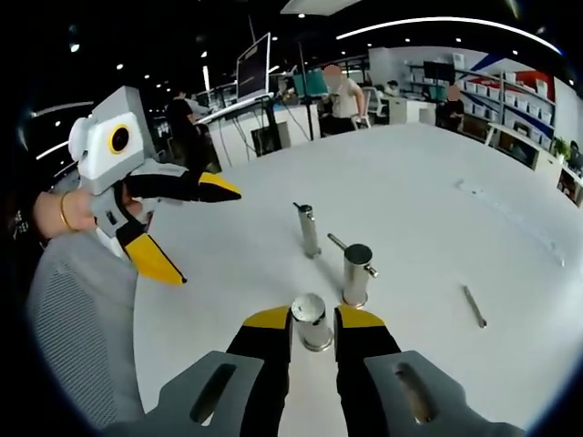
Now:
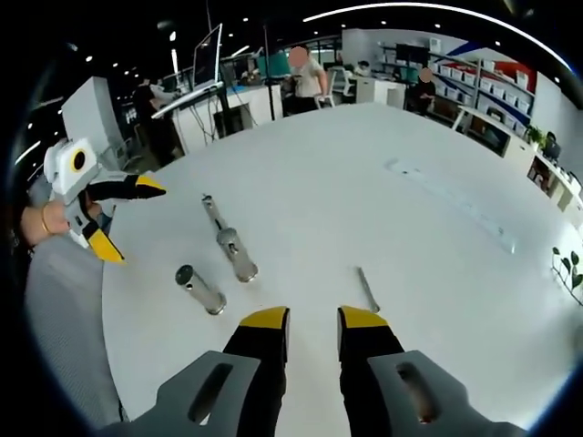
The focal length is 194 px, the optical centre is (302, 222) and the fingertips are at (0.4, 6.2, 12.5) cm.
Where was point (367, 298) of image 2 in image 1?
[475, 315]
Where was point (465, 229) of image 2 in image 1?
[527, 245]
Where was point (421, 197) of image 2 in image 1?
[491, 216]
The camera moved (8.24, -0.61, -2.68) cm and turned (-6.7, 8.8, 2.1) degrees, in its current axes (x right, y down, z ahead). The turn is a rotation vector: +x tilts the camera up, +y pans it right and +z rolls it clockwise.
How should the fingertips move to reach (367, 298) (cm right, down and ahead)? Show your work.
In image 1: (475, 315)
Lens distortion: too large to triangulate
Depth by eye ≈ 17.0 cm
Right of the camera ≈ 6.3 cm
Down from the camera ≈ 7.4 cm
Offset = (right, down, depth) − fingertips = (6.3, 7.4, 17.0) − (0.4, 6.2, 12.5) = (5.9, 1.2, 4.5) cm
Would the fingertips close on that exact spot? no
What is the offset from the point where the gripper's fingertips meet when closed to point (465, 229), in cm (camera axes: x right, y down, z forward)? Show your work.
In image 1: (527, 245)
Lens distortion: too large to triangulate
Depth by eye ≈ 21.4 cm
Right of the camera ≈ 24.3 cm
Down from the camera ≈ 1.1 cm
Offset = (right, down, depth) − fingertips = (24.3, 1.1, 21.4) − (0.4, 6.2, 12.5) = (23.9, -5.1, 8.9) cm
Would the fingertips close on that exact spot? no
